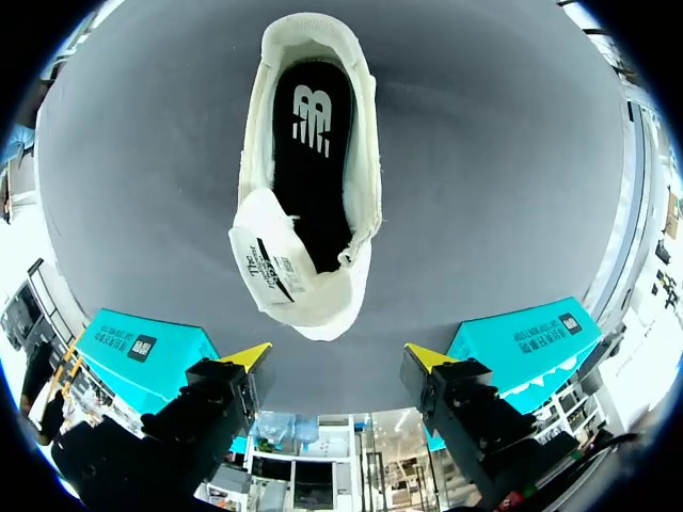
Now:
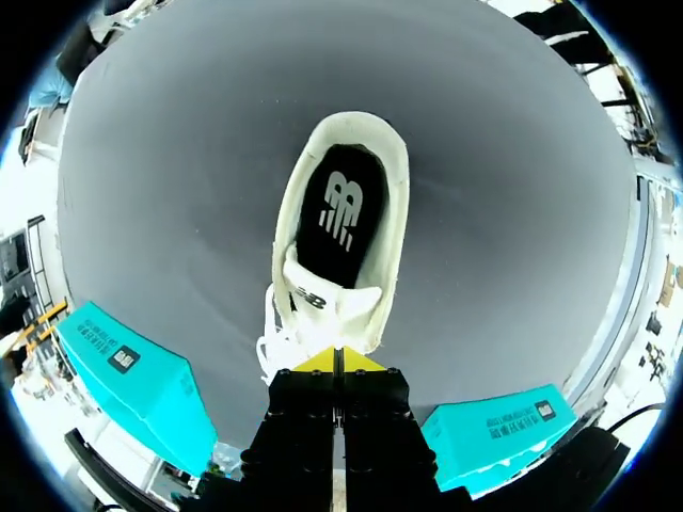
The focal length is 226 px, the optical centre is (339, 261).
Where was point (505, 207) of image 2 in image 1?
[484, 101]
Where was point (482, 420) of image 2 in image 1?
[510, 334]
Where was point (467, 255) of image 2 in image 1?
[456, 150]
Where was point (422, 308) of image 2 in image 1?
[421, 211]
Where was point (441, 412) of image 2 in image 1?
[466, 329]
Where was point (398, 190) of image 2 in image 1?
[357, 73]
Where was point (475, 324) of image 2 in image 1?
[481, 225]
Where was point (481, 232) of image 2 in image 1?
[465, 126]
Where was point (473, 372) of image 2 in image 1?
[490, 281]
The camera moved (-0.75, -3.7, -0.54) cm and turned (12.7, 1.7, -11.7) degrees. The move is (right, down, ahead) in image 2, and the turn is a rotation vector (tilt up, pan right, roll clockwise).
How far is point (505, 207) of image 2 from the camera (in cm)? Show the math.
In image 1: (484, 101)
Lens distortion: too large to triangulate
Depth by eye ≈ 19.8 cm
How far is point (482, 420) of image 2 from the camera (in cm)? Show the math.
In image 1: (510, 334)
Lens distortion: too large to triangulate
Depth by eye ≈ 24.5 cm
